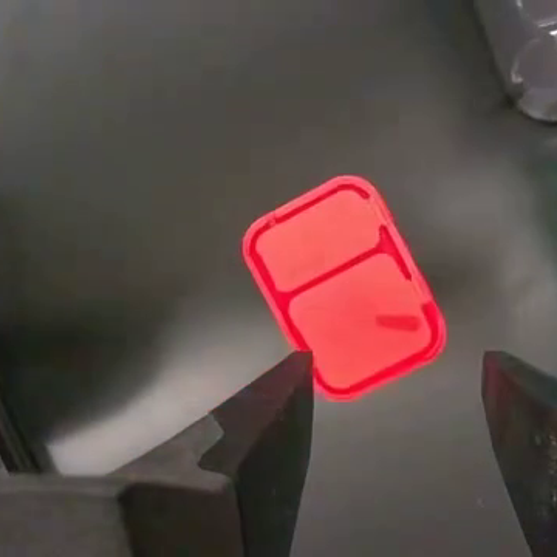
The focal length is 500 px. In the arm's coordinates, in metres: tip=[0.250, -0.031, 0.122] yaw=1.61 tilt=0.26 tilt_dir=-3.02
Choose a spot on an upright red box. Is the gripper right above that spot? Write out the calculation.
Upright red box: at (342, 287)
Going straight down, the gripper lands at: (390, 329)
Offset right in the image ≈ -0.015 m
Offset up in the image ≈ 0.014 m
Image right, in the arm's axes = (cos(yaw), sin(yaw)) = (cos(1.61), sin(1.61)) = (-0.039, 0.999)
Image up, in the arm's axes = (-sin(yaw), cos(yaw)) = (-0.999, -0.039)
Move = offset right × image right + offset up × image up = -0.015 × (-0.039, 0.999) + 0.014 × (-0.999, -0.039) = (-0.013, -0.016) m
Goal = tip + move = (0.250, -0.031) + (-0.013, -0.016) = (0.237, -0.047) m
Distance to move = √((-0.013)² + (-0.016)²) = 0.021 m
Lined up (within 0.02 m)? 0.021 ≥ 0.02, so no
